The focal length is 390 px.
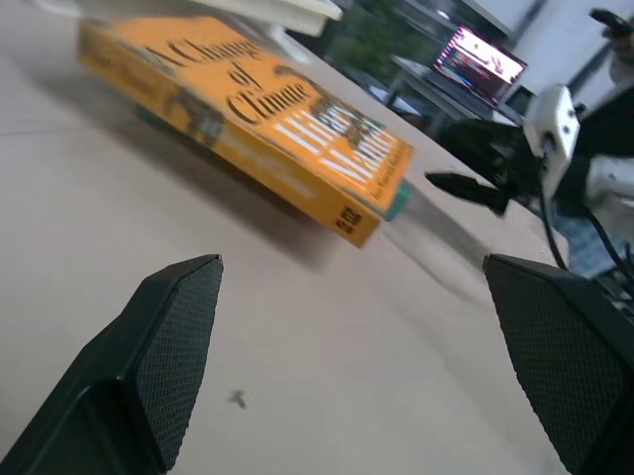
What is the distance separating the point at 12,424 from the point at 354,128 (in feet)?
0.943

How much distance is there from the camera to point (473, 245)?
41.2 centimetres

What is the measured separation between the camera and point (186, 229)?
0.234 meters

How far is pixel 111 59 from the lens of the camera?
25.5 cm

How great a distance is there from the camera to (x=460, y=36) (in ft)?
4.524

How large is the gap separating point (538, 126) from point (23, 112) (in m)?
0.363

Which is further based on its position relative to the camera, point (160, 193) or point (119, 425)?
point (160, 193)

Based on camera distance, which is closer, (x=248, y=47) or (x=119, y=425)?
(x=119, y=425)

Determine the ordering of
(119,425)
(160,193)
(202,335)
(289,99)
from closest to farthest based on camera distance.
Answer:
(119,425) < (202,335) < (160,193) < (289,99)

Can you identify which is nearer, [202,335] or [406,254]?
[202,335]

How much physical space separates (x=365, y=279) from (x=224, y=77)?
0.179 meters

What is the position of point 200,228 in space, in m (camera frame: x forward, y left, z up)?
(0.241, 0.072, 0.007)

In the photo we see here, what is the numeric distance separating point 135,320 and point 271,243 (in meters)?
0.194

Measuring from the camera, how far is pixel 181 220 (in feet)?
0.780

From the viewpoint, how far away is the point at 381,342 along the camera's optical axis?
0.786ft

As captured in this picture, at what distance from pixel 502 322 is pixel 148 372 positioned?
0.080 metres

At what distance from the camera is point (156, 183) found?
0.823 ft

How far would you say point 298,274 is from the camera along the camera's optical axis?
9.89 inches

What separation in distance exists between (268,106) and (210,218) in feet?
0.307

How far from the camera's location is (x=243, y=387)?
0.175m

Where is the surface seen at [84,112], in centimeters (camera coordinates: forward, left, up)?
(27.2, 16.4, 9.1)

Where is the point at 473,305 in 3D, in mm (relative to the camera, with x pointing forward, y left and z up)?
(323, -130, -54)

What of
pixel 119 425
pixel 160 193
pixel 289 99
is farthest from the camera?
pixel 289 99
